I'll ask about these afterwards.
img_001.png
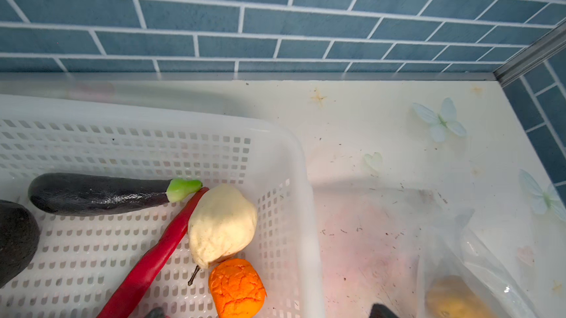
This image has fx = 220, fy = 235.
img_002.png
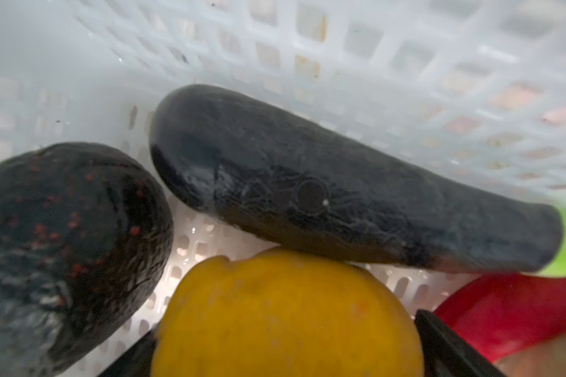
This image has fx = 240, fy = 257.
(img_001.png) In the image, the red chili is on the left.
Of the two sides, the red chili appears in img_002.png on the right.
